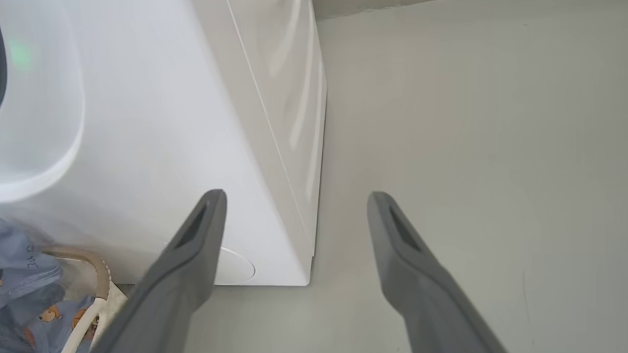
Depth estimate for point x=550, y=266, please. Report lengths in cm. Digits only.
41.5
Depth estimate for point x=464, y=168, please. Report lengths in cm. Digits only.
51.4
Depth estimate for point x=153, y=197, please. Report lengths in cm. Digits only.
30.3
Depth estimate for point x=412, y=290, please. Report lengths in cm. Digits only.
7.9
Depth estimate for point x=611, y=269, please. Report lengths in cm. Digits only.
40.0
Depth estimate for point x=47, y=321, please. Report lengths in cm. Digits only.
34.7
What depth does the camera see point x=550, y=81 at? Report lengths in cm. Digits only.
58.2
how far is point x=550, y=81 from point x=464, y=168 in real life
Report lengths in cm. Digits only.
23.3
